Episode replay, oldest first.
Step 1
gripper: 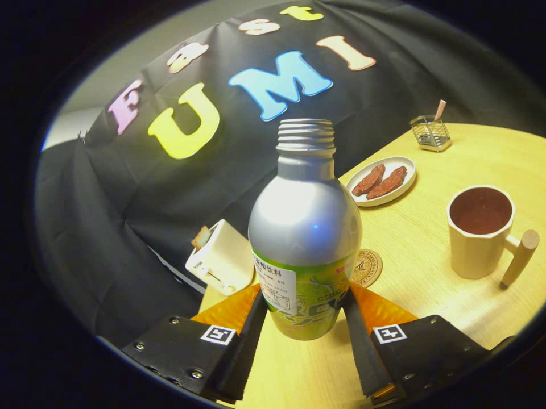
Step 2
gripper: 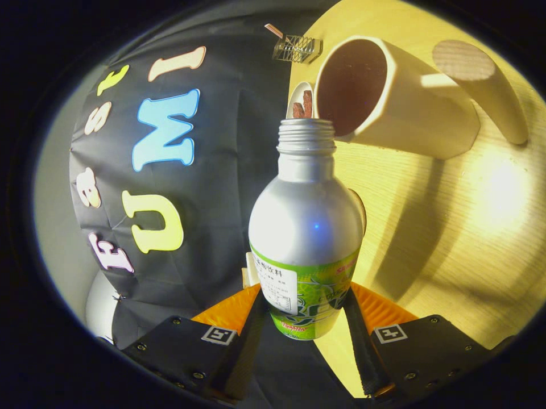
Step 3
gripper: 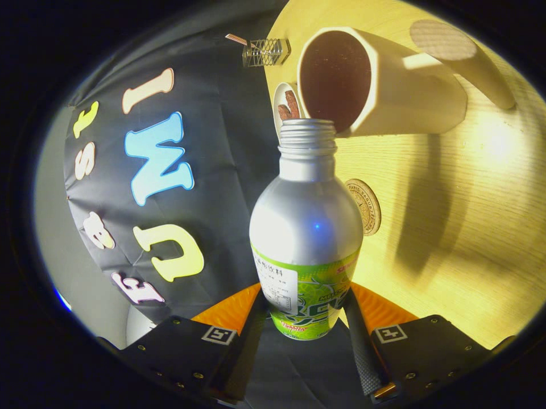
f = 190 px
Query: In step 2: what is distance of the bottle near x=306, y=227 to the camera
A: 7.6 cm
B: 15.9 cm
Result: A: 7.6 cm
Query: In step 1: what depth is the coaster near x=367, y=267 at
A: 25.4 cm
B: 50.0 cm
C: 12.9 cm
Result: A: 25.4 cm
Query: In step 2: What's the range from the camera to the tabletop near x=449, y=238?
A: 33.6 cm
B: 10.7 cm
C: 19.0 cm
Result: B: 10.7 cm
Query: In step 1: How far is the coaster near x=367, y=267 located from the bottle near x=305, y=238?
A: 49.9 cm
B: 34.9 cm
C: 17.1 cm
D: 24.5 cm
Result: D: 24.5 cm
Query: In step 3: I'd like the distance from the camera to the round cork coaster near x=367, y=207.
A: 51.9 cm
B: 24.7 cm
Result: B: 24.7 cm
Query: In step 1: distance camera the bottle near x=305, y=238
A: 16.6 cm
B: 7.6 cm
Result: B: 7.6 cm
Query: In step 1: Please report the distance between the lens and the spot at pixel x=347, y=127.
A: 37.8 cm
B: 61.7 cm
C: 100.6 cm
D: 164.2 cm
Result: B: 61.7 cm
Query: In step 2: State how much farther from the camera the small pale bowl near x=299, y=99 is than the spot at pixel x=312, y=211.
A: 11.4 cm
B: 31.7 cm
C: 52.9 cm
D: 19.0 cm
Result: B: 31.7 cm
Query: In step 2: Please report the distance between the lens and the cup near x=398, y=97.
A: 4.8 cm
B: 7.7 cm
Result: A: 4.8 cm
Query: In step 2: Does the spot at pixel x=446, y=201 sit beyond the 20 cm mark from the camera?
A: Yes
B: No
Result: B: No
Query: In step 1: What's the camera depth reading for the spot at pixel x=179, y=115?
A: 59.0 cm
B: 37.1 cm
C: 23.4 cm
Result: A: 59.0 cm
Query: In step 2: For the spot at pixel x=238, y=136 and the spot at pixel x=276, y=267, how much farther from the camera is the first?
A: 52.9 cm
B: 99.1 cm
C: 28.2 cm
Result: A: 52.9 cm
